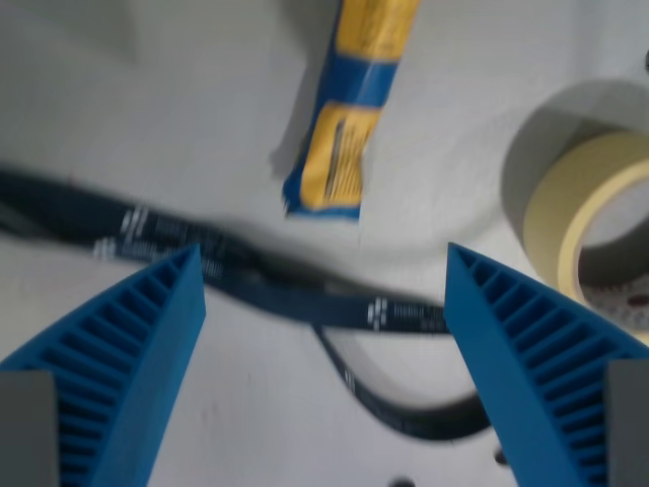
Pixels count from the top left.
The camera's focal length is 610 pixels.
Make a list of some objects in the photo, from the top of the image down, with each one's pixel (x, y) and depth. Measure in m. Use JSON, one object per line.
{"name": "blue yellow snack wrapper", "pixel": [369, 38], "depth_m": 0.257}
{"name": "black lanyard strap", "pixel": [33, 207], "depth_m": 0.313}
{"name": "beige masking tape roll", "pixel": [560, 212], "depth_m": 0.289}

